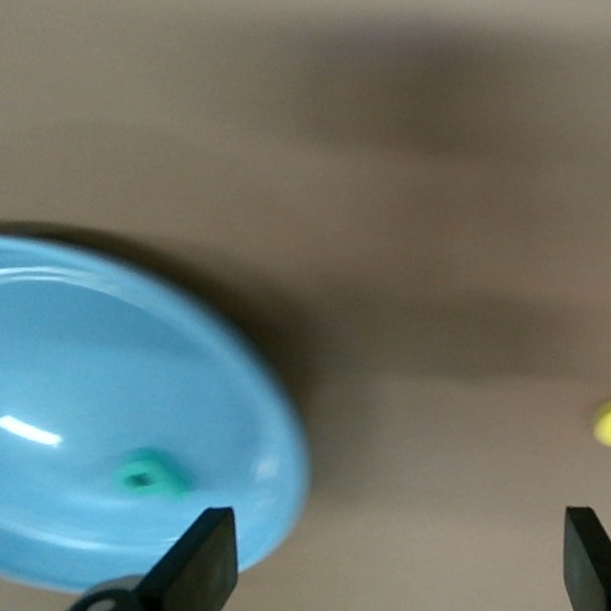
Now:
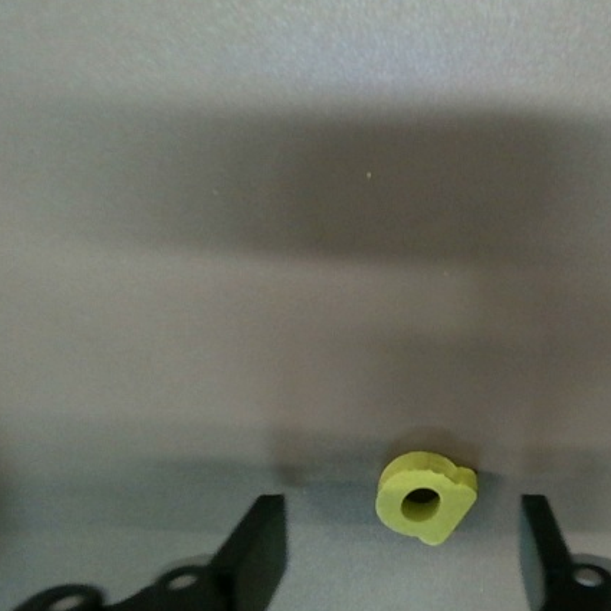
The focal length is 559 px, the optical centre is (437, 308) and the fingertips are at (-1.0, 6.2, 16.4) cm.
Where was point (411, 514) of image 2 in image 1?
out of view
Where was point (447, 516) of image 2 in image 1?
out of view
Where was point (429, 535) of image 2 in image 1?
out of view
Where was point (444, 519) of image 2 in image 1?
out of view
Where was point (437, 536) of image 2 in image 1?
out of view
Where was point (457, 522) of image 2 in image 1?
out of view
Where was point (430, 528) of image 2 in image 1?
out of view
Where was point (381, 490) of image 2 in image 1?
[600, 420]
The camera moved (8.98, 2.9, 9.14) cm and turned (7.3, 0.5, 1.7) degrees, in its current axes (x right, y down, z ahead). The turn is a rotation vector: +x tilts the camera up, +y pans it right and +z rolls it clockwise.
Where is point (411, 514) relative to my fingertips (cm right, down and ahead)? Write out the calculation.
Same point in image 1: out of view, so can't triangulate
Estimated depth ≈ 15.6 cm
Right of the camera = (x - centre x) · depth / focal length = (411 - 437) · 15.6 / 559 = -0.7 cm
Down from the camera = (y - centre y) · depth / focal length = (514 - 308) · 15.6 / 559 = 5.7 cm
From the fingertips = (right, down, depth) - fingertips = (-0.7, 5.7, 15.6) - (-1.0, 6.2, 16.4) = (0.3, -0.5, -0.8) cm
Would closing now pinch that exact spot? yes
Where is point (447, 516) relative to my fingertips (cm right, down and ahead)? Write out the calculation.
Same point in image 1: out of view, so can't triangulate
Estimated depth ≈ 15.5 cm
Right of the camera = (x - centre x) · depth / focal length = (447 - 437) · 15.5 / 559 = 0.3 cm
Down from the camera = (y - centre y) · depth / focal length = (516 - 308) · 15.5 / 559 = 5.8 cm
From the fingertips = (right, down, depth) - fingertips = (0.3, 5.8, 15.5) - (-1.0, 6.2, 16.4) = (1.3, -0.4, -0.9) cm
Would closing now pinch that exact spot? yes
